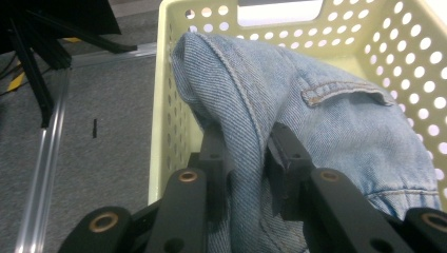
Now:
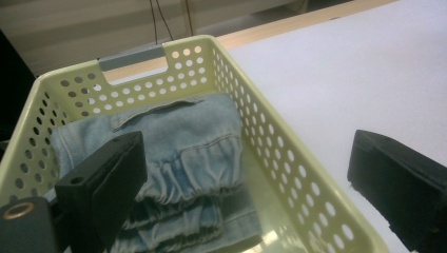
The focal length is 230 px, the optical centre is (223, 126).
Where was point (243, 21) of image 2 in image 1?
out of view
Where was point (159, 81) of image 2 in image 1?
[298, 32]
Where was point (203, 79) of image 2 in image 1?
[350, 40]
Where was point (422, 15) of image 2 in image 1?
out of view
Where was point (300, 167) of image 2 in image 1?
out of view
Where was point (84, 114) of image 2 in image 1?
hidden
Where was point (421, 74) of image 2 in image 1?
out of view
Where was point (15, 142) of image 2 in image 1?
[160, 105]
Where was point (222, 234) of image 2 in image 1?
out of view
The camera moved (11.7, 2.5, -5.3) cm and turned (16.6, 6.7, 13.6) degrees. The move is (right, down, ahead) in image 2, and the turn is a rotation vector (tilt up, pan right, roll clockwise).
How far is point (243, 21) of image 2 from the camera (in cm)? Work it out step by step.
Match in image 1: out of view, so can't triangulate
Depth: about 179.3 cm
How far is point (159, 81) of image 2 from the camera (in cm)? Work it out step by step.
Match in image 1: (298, 32)
Lens distortion: small
Corrected for the turn = (298, 32) rotated by (-16.6, -6.7, -13.6) degrees = (251, 94)
Parallax in x = 251 - 159 = 92 px
Pixels from centre = 251 - 223 = 28 px
Depth = (focal length * move right - pixels from centre * move ahead) / parallax = (230 * 11.7 - 28 * (-5.3)) / 92 = (2691 - (-148.4)) / 92 = 2839.4 / 92 = 30.9 cm
